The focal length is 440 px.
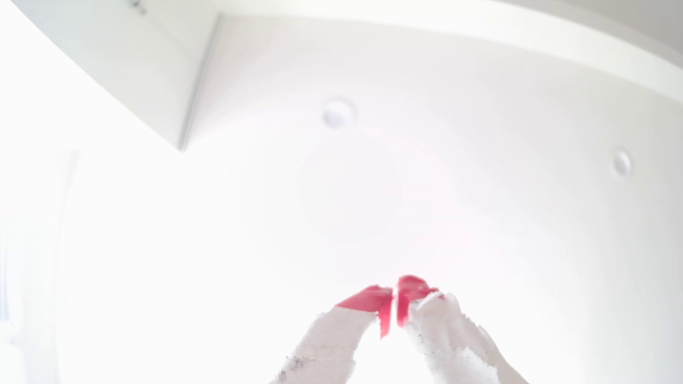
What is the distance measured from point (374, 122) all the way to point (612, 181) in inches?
8.06

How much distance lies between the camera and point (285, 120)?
317mm

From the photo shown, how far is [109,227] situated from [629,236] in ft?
1.44

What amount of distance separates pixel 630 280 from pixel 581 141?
12.7 cm

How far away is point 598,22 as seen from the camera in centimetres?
29.3

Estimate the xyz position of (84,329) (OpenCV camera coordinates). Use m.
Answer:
(-0.245, 0.115, 0.300)

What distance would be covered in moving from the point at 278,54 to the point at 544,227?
245mm

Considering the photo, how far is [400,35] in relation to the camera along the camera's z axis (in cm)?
32.7

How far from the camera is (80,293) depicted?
0.30 metres

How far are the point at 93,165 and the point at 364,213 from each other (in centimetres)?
24.2

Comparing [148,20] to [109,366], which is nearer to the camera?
[148,20]

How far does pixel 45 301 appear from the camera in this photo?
305 mm

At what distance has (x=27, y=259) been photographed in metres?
0.31

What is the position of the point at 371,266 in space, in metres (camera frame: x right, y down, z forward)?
(0.009, 0.045, 0.303)

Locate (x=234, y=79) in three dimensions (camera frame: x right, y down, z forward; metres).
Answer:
(-0.098, -0.096, 0.323)

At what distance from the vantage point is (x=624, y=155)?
0.31m

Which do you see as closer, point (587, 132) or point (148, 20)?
point (148, 20)

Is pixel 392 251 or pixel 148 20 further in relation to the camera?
pixel 392 251

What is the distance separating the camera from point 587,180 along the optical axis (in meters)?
0.31

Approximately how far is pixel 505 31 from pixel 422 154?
128mm

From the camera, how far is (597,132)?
314 millimetres
